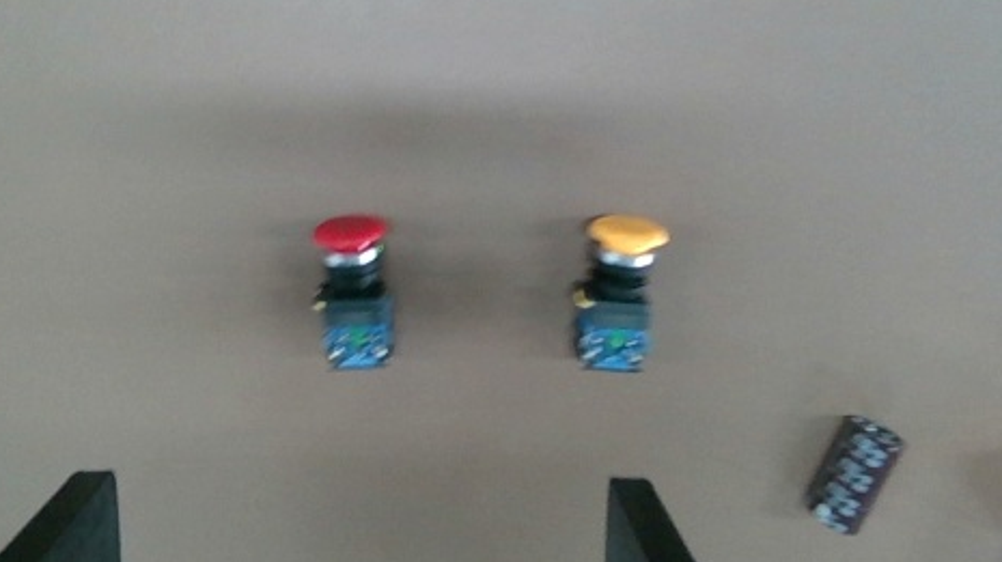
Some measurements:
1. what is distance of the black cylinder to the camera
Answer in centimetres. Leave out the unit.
46.8
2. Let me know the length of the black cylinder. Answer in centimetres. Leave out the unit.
6.7
